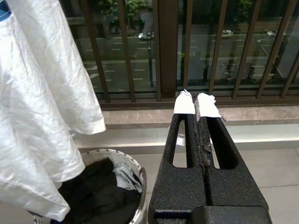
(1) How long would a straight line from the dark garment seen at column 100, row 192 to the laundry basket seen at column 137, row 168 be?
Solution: 15.4 centimeters.
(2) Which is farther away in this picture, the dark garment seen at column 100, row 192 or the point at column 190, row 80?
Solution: The point at column 190, row 80.
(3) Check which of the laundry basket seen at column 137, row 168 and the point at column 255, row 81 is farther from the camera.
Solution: The point at column 255, row 81.
